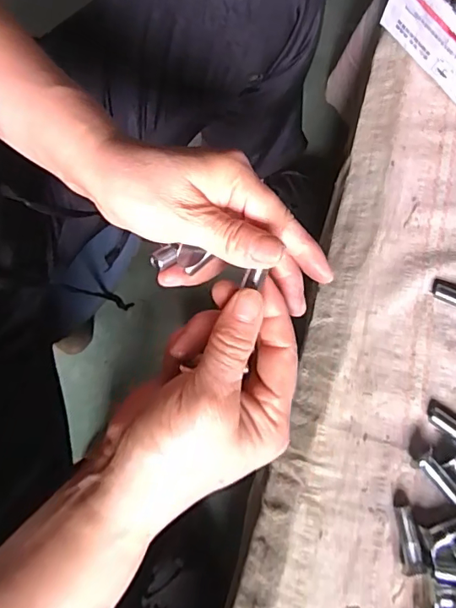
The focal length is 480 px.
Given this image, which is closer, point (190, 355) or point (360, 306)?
point (190, 355)

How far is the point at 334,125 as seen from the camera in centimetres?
73.7

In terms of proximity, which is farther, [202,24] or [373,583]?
[373,583]

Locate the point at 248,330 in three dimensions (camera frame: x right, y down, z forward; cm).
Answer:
(1.1, 0.8, 25.1)

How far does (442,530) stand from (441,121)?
0.30 meters

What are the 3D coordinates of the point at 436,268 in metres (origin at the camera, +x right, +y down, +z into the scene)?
(0.167, -0.031, 0.379)

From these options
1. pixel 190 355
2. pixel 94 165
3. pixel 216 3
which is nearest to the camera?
pixel 94 165

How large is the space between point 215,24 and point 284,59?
68 millimetres

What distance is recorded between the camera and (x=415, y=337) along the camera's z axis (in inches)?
14.96

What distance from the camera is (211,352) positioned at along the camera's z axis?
0.25m

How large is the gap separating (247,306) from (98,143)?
11.2 cm

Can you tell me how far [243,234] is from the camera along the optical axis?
239mm

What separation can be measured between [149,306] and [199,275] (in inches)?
17.78

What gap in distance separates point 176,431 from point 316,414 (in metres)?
0.17

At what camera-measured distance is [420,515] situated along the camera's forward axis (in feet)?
1.21

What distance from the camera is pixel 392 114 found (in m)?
0.39

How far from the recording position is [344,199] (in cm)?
40.2

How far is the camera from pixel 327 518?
37.9 cm

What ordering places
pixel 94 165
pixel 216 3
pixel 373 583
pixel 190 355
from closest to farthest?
pixel 94 165, pixel 190 355, pixel 216 3, pixel 373 583

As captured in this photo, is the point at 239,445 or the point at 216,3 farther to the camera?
the point at 216,3

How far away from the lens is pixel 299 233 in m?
0.25

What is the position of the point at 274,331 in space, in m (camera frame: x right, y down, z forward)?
(0.026, 0.009, 0.266)

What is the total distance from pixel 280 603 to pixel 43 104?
13.55 inches
